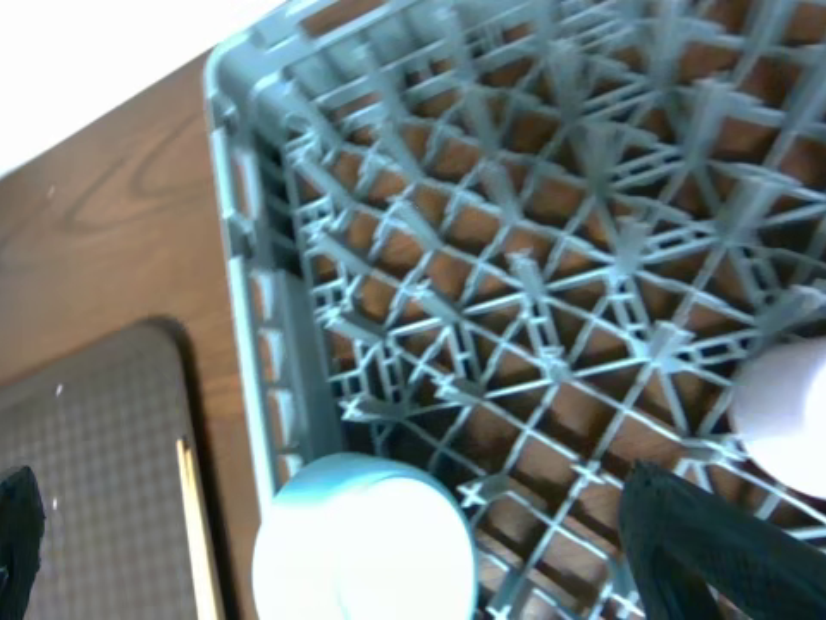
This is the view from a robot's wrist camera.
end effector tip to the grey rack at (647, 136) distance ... 332 millimeters
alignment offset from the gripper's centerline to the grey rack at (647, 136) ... 185 millimeters right; 26 millimeters up
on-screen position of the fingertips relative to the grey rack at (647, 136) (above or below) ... below
